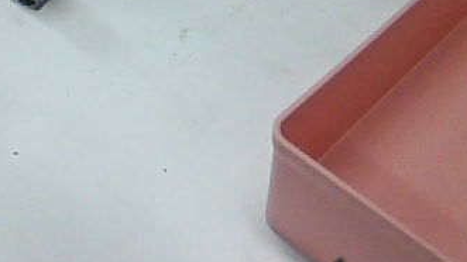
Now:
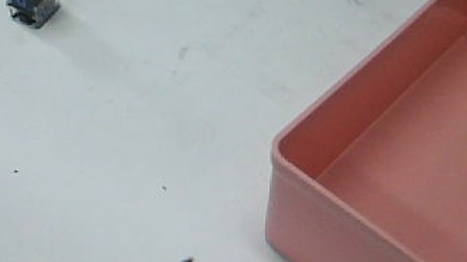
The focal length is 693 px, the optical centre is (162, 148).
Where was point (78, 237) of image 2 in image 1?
[79, 219]
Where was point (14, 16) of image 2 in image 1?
out of view
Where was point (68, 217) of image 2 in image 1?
[69, 199]
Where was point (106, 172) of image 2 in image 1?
[107, 154]
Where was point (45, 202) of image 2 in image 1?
[46, 184]
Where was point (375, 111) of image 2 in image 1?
[378, 93]
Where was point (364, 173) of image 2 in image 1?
[366, 155]
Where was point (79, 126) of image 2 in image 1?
[80, 108]
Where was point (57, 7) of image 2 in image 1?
out of view
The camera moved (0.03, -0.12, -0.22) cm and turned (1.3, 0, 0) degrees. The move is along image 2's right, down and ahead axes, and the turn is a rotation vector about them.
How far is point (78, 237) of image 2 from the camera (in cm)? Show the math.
Same point in image 1: (79, 219)
Lens distortion: small
Corrected for the turn = (79, 219) rotated by (-1.3, 0, 0) degrees = (79, 235)
Parallax in y = 235 − 237 = -2 px, too small to triangulate
Depth ≈ 46.7 cm
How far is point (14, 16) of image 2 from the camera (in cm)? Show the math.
Same point in image 1: out of view, so can't triangulate
Depth ≈ 58.6 cm
